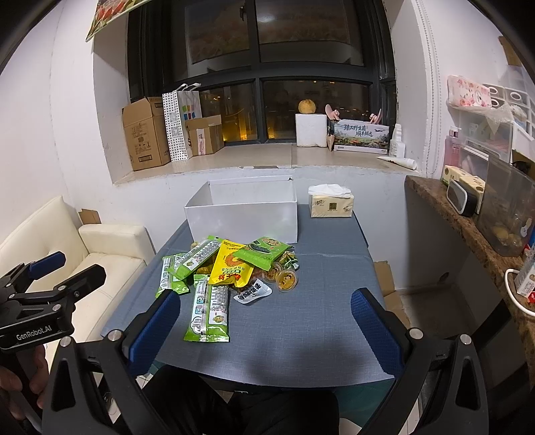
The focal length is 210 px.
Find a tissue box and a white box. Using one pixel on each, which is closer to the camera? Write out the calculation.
Tissue box: at (322, 206), depth ≈ 60.8 cm
White box: at (240, 210), depth ≈ 48.9 cm
Compare the depths: 48.9 < 60.8
Closer to the camera: white box
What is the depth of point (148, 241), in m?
0.989
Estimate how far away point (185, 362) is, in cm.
27.5
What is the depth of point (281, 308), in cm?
36.5
